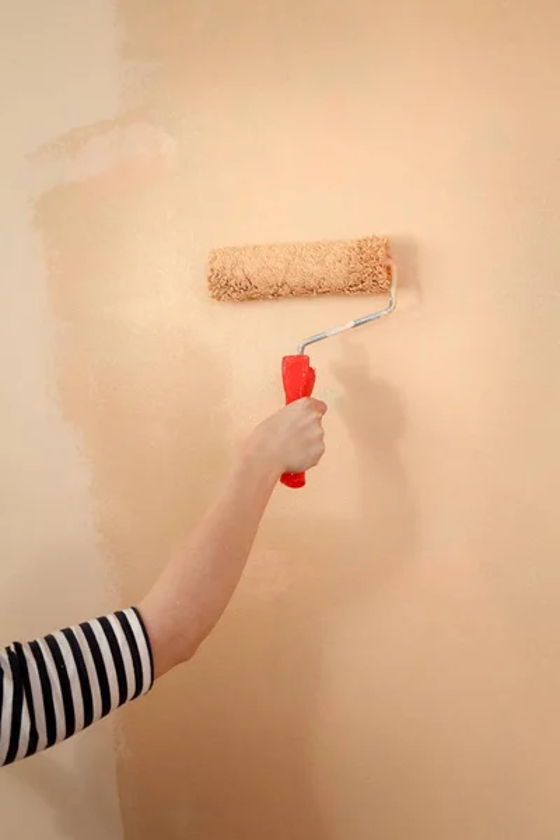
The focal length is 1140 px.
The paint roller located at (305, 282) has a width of 18.6 cm.
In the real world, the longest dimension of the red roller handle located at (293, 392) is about 13.3 cm.
